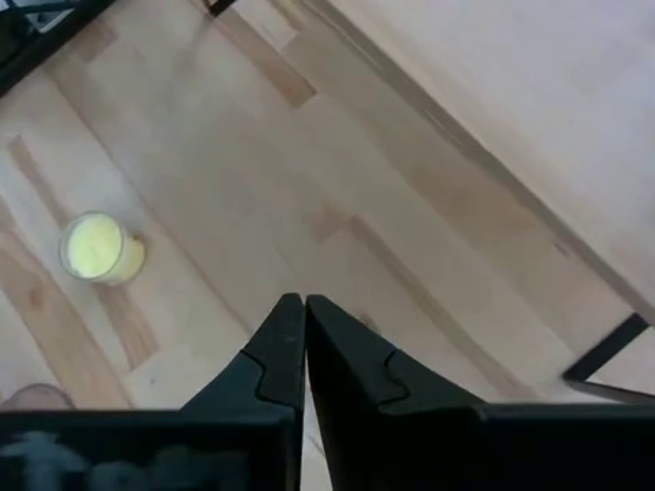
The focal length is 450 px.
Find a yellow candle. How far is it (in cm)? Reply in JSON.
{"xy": [100, 252], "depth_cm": 32.2}
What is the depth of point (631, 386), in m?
0.288
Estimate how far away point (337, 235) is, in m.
0.338
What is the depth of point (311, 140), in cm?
35.6
